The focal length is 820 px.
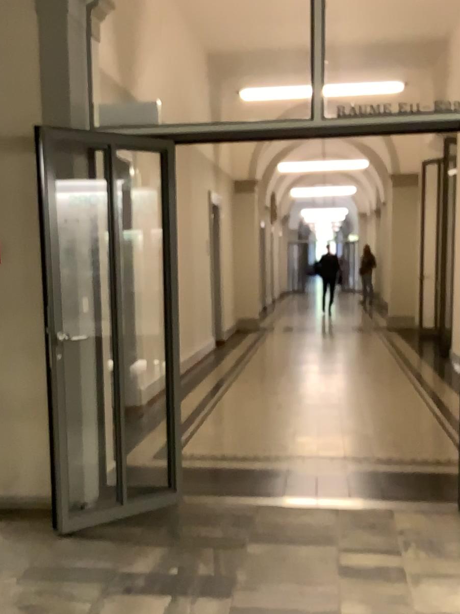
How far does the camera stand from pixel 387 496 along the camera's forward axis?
467 centimetres

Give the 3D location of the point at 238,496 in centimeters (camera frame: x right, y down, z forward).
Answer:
(5, 110, 471)

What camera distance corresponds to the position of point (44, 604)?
3.40m

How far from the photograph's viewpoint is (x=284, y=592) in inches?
137

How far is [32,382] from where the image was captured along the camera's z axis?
470 cm

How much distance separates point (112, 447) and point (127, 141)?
167cm

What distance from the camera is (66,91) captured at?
453cm

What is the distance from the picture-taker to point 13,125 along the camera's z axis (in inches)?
182

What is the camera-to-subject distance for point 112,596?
3.48 m

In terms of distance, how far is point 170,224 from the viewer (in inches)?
184

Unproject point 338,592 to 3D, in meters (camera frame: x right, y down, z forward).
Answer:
(0.47, 1.23, 3.48)

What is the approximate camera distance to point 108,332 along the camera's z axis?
4400 mm

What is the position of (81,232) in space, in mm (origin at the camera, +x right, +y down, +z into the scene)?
(-760, -379, 4230)
